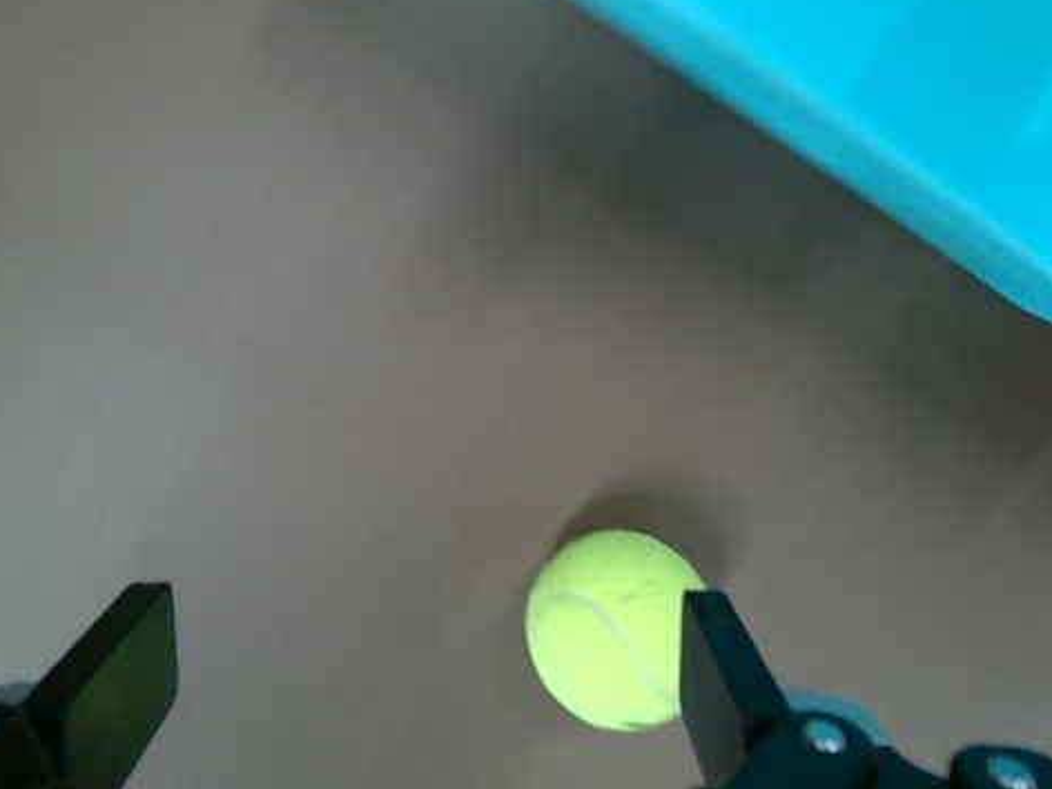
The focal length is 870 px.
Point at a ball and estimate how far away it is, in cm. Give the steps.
Position in the image: (611, 627)
Opposite edges: (589, 726), (628, 531)
Span in pixels = √((628 − 589)² + (726 − 531)²) = 199 px
Actual span ≈ 6.6 cm
Distance = focal length × actual span ÷ span in pixels = 870 × 6.6 ÷ 199 = 28.9 cm
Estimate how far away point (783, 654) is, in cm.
34.6
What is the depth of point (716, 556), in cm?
33.6
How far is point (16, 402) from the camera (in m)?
0.315
